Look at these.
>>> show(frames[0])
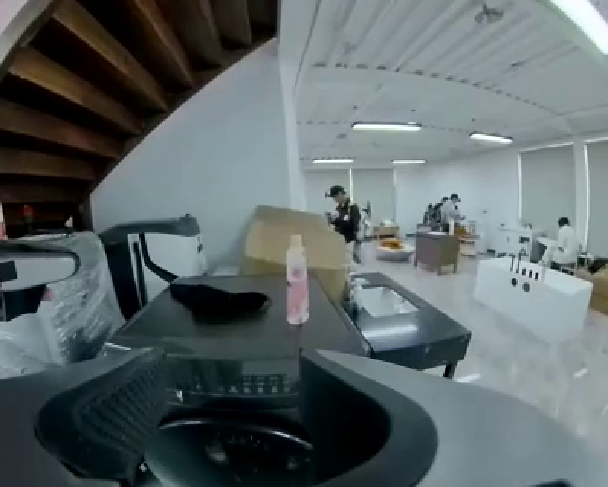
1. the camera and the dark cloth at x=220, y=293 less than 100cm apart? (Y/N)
Y
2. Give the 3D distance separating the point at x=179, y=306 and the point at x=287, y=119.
168.3cm
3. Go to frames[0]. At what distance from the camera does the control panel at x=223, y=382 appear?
41.0cm
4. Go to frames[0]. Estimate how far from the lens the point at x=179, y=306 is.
62.8cm
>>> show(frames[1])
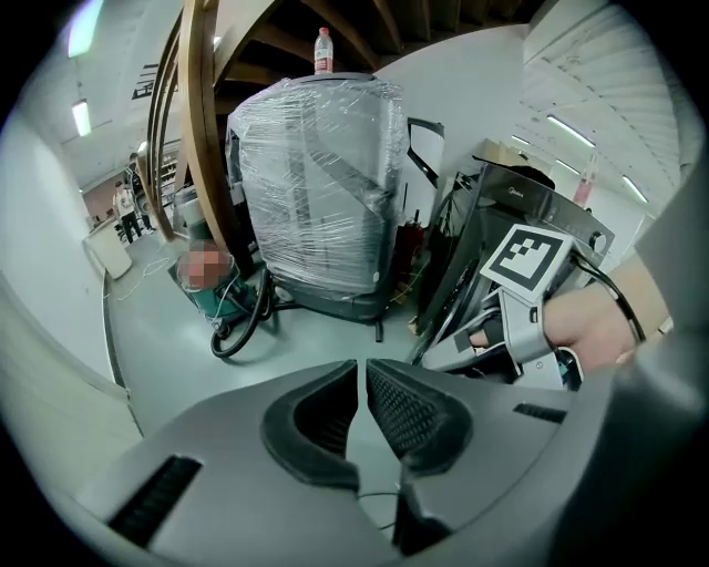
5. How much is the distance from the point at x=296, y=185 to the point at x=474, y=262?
65.5cm
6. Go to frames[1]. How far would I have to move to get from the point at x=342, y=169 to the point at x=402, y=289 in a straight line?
88.0cm
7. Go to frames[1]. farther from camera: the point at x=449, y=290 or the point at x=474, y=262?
the point at x=449, y=290
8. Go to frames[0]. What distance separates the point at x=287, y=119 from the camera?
175.7cm
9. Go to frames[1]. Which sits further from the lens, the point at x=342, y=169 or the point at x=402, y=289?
the point at x=402, y=289
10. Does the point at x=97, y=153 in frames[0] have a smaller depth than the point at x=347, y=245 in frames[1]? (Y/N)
N
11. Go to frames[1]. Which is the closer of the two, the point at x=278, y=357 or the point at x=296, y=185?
the point at x=296, y=185
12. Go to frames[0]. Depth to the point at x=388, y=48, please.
178.3cm
